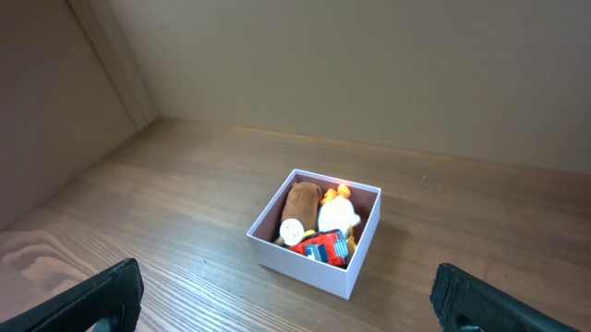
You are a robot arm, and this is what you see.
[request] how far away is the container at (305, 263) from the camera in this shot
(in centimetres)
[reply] About 49 cm from the camera.
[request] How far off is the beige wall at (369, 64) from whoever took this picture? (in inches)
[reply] About 27 in.
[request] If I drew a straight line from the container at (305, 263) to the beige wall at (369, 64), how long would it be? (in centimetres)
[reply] Straight line: 47 cm.
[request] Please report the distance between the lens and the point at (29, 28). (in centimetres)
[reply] I'd estimate 78 cm.
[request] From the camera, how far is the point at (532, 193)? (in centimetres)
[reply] Somewhere near 62 cm.
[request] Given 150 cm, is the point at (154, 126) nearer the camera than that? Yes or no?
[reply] yes
